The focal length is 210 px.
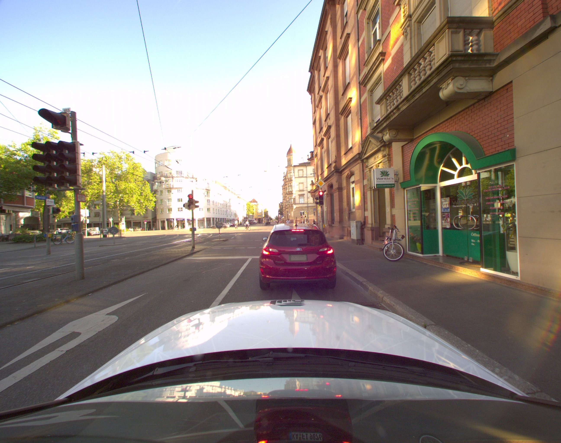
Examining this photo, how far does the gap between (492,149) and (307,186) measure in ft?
192

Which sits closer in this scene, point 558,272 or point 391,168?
point 558,272

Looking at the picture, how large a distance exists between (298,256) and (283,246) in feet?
1.17

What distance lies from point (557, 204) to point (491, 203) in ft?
4.05

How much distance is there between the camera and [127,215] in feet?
226

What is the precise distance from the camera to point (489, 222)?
459cm

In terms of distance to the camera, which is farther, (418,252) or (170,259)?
(170,259)

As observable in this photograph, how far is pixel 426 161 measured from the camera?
6.39 m

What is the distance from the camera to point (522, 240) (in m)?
3.87

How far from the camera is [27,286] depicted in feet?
16.5

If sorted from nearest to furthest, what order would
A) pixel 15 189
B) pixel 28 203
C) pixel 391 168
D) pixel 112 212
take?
pixel 391 168, pixel 15 189, pixel 28 203, pixel 112 212

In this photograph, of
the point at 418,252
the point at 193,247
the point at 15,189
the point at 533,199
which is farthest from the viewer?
the point at 15,189

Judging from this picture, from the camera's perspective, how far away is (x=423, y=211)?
737 cm

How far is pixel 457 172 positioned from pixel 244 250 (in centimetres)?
918

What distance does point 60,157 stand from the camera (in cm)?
501

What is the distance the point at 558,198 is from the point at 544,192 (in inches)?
8.4

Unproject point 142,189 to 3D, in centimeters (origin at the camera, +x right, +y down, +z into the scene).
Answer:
(-3931, -844, 5794)

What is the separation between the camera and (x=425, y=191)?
27.7 ft

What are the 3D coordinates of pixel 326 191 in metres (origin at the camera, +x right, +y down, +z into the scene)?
(3.57, -2.44, 17.86)

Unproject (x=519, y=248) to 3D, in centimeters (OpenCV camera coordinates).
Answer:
(438, 51, 392)

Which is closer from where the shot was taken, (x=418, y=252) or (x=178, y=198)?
(x=418, y=252)

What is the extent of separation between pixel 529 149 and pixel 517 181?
1.85 feet

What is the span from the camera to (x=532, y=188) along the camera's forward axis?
12.1 feet
